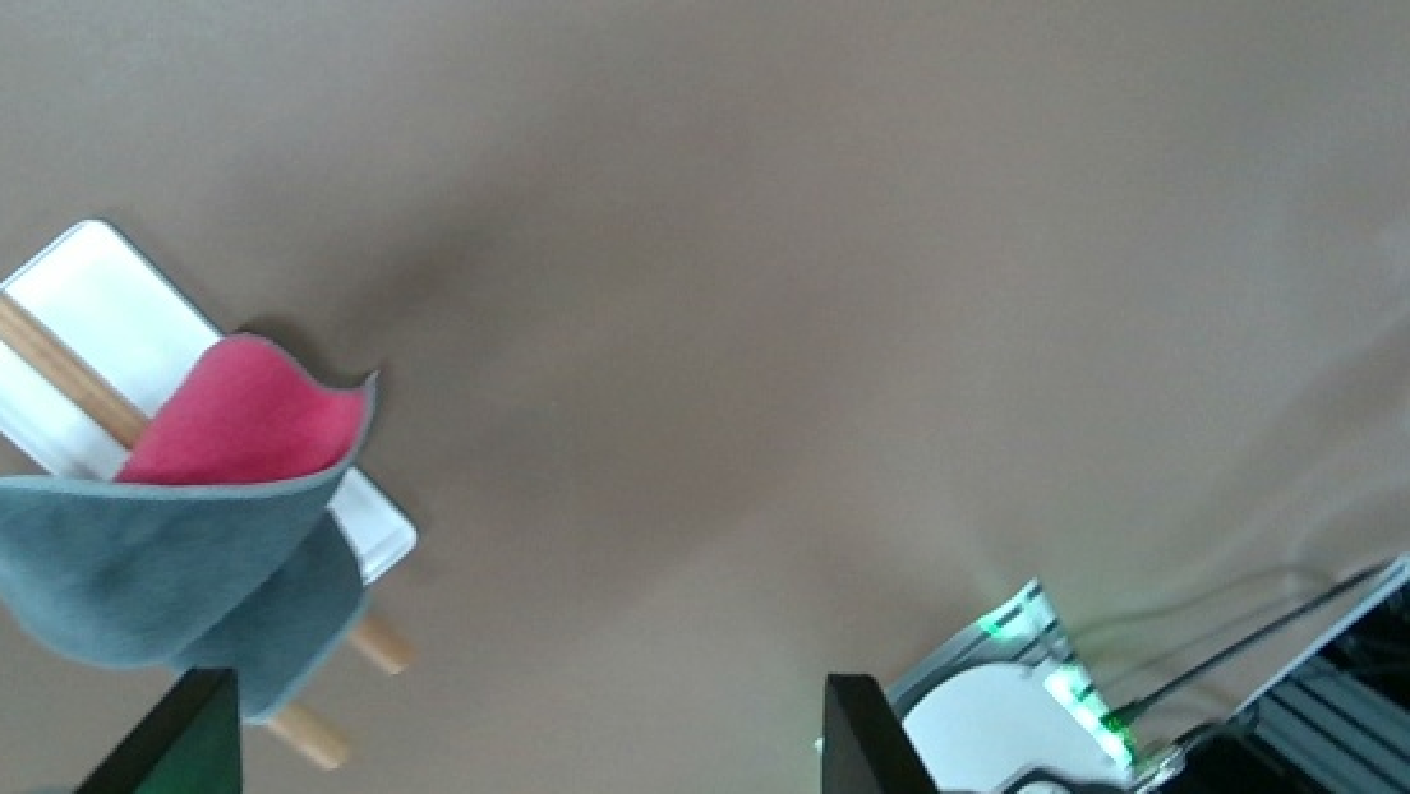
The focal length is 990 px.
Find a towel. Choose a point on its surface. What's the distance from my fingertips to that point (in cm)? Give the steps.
Where the fingertips would meet: at (538, 691), depth ≈ 16.4 cm
Towel: at (210, 560), depth ≈ 39.1 cm
Ahead = object depth − fingertip depth = 39.1 − 16.4 = 22.7 cm
Right of the fingertips ≈ -14.4 cm
Down from the fingertips ≈ 3.4 cm
Total distance = √(ahead² + right² + down²) = √(22.7² + (-14.4)² + 3.4²) = 27.1 cm
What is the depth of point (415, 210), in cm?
50.5
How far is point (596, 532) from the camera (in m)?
0.59
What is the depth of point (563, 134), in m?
0.51
